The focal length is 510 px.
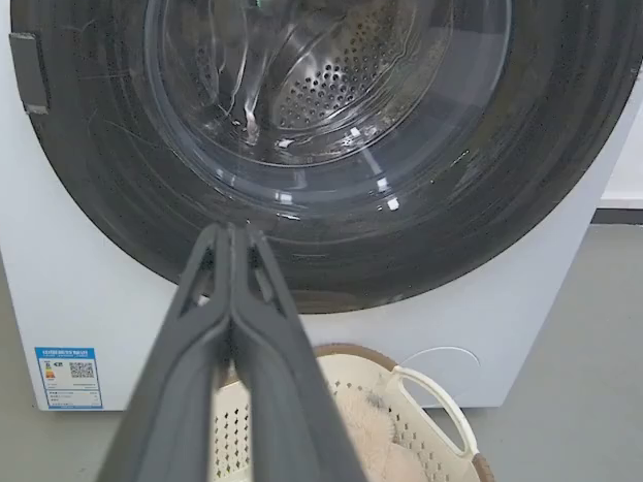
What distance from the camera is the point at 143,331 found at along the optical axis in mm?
556

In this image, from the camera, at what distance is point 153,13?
0.391m

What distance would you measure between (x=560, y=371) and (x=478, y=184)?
49.2cm

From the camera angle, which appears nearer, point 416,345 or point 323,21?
point 323,21

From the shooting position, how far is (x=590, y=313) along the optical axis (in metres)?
0.984

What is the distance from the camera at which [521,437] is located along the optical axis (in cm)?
73.4

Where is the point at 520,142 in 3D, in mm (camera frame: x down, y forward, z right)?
(-88, 473, 175)

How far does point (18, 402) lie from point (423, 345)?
21.48 inches

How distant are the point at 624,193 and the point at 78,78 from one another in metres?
1.231

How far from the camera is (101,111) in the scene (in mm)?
392

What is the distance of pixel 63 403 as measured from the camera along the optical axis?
60.1cm

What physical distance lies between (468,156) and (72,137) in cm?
35.7

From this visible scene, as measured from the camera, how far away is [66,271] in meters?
0.494

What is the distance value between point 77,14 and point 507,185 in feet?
1.308

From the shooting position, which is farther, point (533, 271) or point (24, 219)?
point (533, 271)

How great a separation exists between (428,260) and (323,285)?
106mm

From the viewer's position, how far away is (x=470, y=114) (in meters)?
0.491

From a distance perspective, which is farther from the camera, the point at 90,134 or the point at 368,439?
the point at 368,439

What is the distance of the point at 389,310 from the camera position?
59.6cm

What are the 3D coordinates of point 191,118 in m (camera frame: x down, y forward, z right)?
(-0.116, 0.463, -0.124)

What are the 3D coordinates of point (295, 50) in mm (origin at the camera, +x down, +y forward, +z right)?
(-176, 458, -24)
